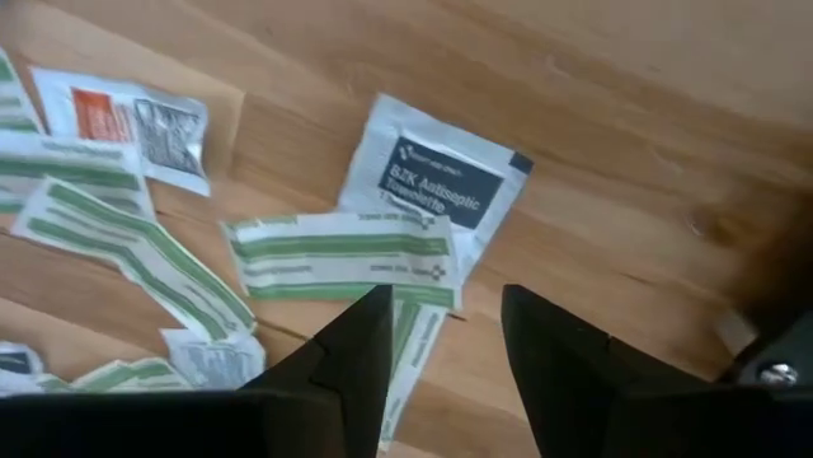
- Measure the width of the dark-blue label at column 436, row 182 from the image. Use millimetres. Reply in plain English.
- To fit around the dark-blue label at column 436, row 182, the fingers should spread 19 mm.
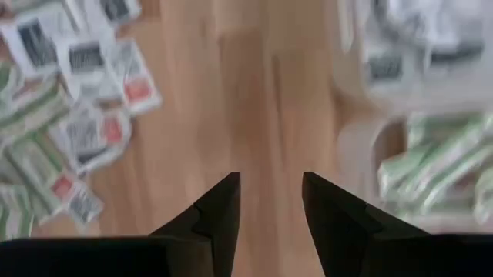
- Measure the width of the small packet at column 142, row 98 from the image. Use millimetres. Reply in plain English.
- To fit around the small packet at column 142, row 98, the fingers should spread 25 mm.
